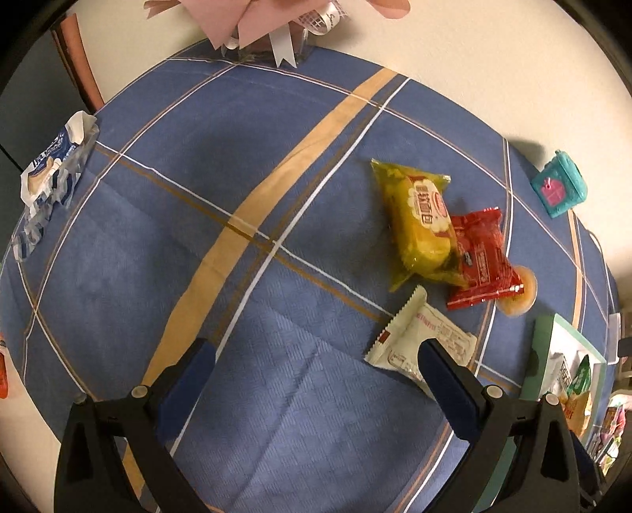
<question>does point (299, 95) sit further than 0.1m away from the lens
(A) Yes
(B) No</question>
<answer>A</answer>
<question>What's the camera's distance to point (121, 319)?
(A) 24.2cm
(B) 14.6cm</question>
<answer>B</answer>
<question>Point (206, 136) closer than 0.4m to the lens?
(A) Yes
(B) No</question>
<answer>A</answer>
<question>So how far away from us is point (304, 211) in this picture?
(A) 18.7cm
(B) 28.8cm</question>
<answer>A</answer>
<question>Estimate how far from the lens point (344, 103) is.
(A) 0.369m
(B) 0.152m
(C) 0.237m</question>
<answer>C</answer>
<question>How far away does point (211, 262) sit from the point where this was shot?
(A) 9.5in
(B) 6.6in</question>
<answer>B</answer>
